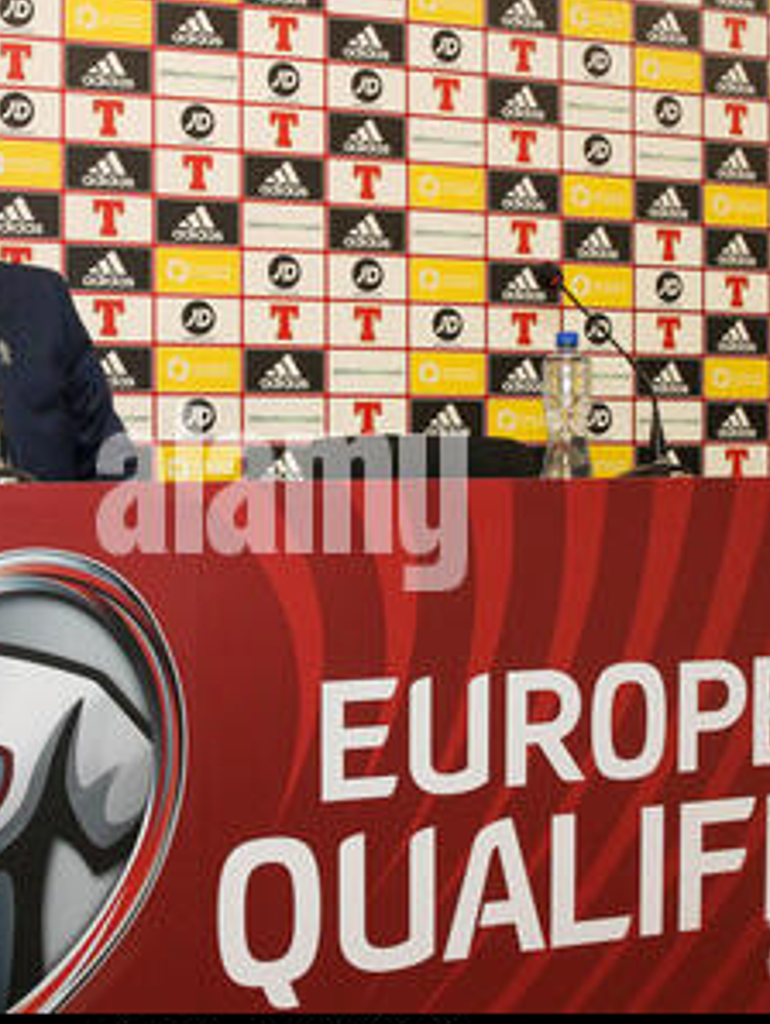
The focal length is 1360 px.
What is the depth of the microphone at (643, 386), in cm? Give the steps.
Edge pixels: (555, 264), (657, 474)
True span parallel to the image plane ≈ 36.4 cm
Span in pixels = sqrt((657 - 555)^2 + (474 - 264)^2) = 233 px
Distance from the camera = focal length * true span / span in pixels = 1360 * 36.4 / 233 = 212.5 cm
